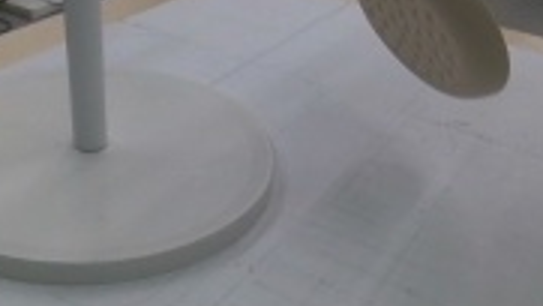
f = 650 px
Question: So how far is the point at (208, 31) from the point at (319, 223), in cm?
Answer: roughly 28.0 centimeters

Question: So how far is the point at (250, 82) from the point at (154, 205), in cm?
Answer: roughly 18.9 centimeters

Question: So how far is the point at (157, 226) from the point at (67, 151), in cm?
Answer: roughly 8.5 centimeters

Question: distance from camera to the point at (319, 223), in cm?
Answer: It's about 35.0 centimeters away.

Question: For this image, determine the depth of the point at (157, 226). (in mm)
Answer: 311 millimeters from the camera.

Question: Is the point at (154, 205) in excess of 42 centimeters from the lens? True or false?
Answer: False

